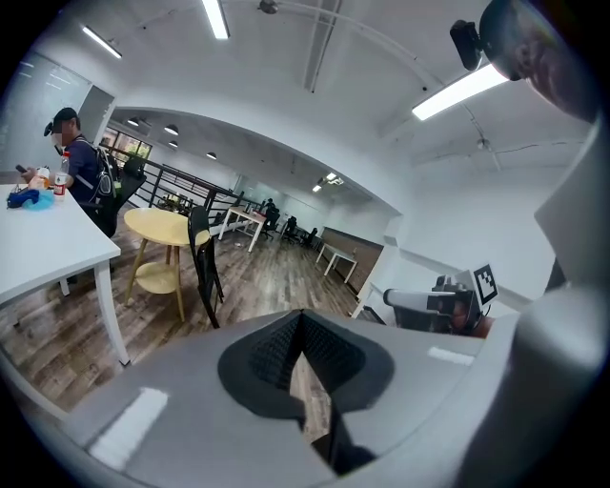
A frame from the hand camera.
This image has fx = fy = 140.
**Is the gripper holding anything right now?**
No, there is nothing between the gripper's black fingers.

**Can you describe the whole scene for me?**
This is a wide fisheye view of a bright, open indoor space with white walls, strip lights and a wood-look floor. A person in a cap with a backpack is by a white table on the left, near a round table and a chair, with more tables and chairs further back. Another person is partly visible at the upper right, and the gripper's black fingers are at the bottom.

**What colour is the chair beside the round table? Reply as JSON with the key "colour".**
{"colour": "black"}

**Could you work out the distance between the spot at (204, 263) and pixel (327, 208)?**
18.8 feet

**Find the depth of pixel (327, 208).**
19.7 feet

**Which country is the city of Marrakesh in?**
Marrakesh is in Morocco.

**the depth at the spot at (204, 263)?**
2.6 feet

